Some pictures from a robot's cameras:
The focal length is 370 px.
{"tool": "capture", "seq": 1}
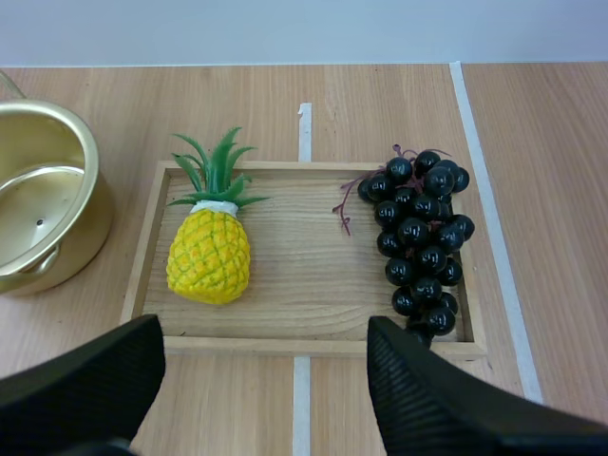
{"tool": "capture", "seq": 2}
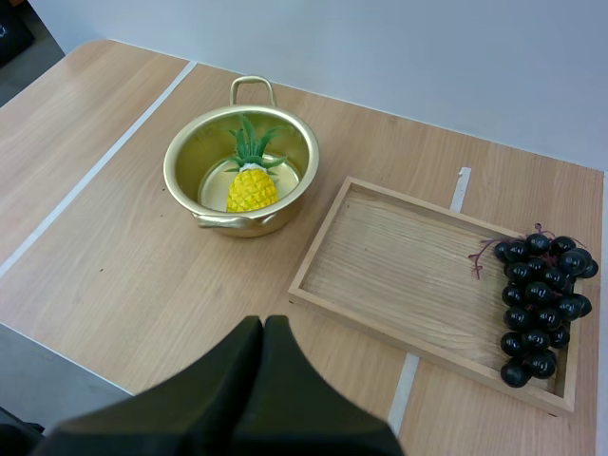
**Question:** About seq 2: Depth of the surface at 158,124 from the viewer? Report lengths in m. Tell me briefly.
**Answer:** I'd say 0.526 meters.

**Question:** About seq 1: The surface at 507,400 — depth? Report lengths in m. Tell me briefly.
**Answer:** Roughly 0.065 meters.

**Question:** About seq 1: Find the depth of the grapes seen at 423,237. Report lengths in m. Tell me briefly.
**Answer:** That's 0.252 meters.

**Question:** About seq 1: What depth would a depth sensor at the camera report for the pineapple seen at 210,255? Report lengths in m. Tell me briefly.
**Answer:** Somewhere near 0.242 meters.

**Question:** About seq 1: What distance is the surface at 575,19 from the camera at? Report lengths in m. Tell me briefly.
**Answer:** 0.359 meters.

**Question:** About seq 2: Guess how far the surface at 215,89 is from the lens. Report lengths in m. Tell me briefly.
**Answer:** About 0.563 meters from the camera.

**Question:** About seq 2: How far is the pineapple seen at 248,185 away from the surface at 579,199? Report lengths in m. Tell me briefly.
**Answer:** Estimated: 0.390 meters.

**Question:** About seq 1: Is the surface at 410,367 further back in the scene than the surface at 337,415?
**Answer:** No

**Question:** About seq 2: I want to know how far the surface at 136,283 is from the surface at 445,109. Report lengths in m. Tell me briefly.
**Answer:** My estimate is 0.434 meters.

